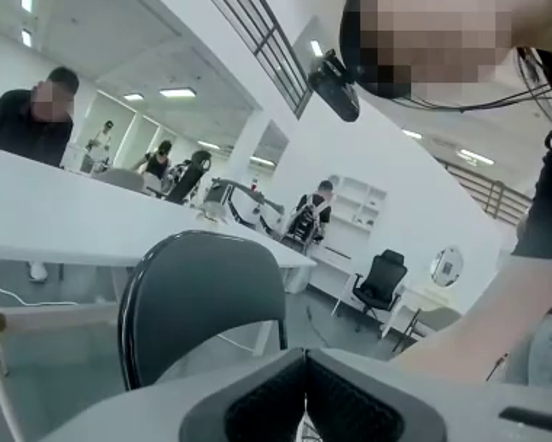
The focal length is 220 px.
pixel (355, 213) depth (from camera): 99 inches
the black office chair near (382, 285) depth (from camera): 88 inches
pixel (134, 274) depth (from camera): 9 inches
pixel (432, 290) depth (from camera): 83 inches
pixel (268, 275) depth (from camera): 16 inches
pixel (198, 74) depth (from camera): 92 inches
